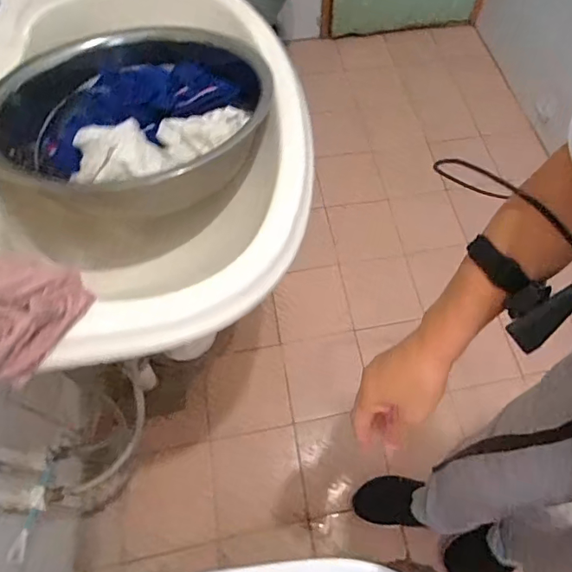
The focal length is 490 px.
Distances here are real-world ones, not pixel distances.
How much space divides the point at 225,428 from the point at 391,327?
20.12 inches

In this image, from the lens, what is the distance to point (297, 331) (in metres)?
1.421

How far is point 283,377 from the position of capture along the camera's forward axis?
4.522 ft

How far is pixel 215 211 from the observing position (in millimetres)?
698

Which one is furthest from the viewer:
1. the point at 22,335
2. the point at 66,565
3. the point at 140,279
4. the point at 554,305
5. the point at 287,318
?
the point at 287,318

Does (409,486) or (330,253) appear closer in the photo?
(409,486)

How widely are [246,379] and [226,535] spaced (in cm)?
34.8

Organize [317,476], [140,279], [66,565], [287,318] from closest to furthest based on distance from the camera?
[140,279], [66,565], [317,476], [287,318]

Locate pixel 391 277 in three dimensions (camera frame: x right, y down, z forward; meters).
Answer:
(0.318, -0.034, 1.461)

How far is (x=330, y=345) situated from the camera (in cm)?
140.0

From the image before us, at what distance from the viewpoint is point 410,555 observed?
1.177 meters

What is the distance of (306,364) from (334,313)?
6.39 inches

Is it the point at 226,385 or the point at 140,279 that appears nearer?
the point at 140,279

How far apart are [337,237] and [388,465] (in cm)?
64.5

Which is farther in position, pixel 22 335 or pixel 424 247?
pixel 424 247

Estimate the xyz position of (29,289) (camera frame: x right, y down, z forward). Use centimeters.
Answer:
(-25.7, -0.1, 52.0)

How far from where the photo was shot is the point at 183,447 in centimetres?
130.8

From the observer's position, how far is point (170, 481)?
4.213ft

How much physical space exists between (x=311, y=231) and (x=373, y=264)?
221 mm

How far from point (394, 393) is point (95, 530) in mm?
990

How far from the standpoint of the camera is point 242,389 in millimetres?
1365

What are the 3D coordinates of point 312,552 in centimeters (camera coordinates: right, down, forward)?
(6.6, 58.0, 119.9)

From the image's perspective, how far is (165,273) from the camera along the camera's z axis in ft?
2.659
